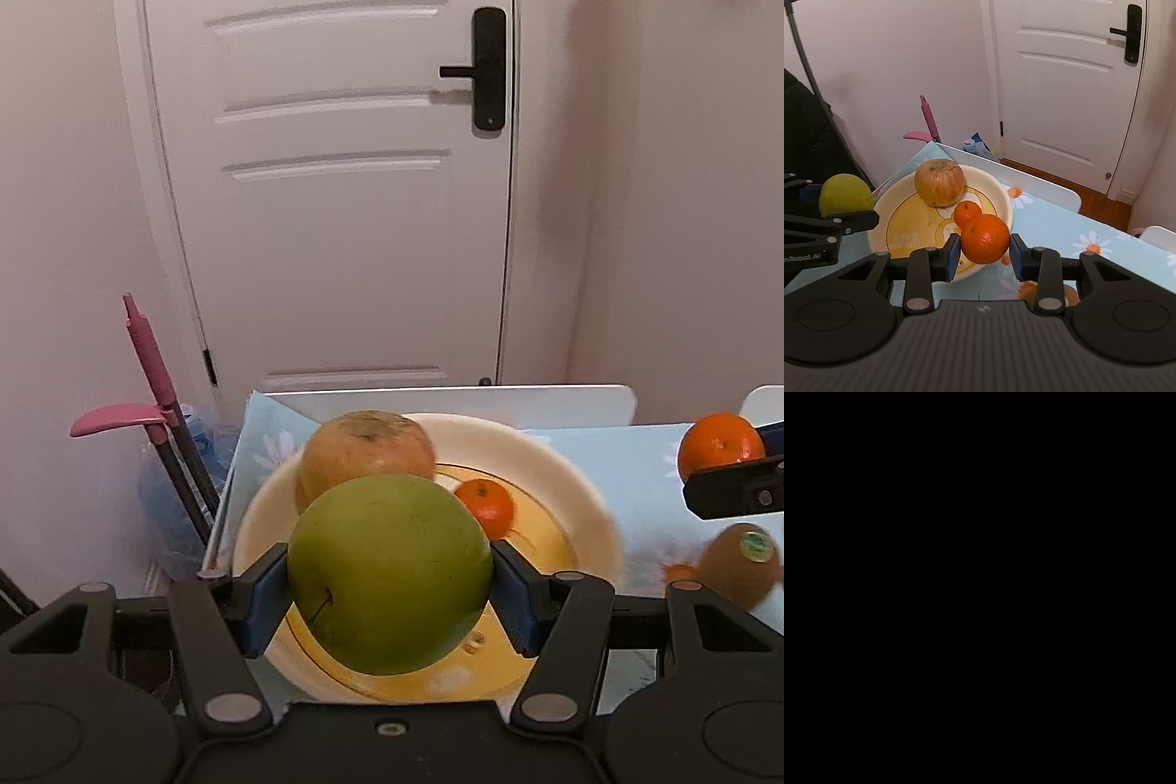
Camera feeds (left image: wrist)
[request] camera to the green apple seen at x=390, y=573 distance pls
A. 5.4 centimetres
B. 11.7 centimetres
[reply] B
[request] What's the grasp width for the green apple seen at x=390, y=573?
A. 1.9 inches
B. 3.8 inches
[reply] A
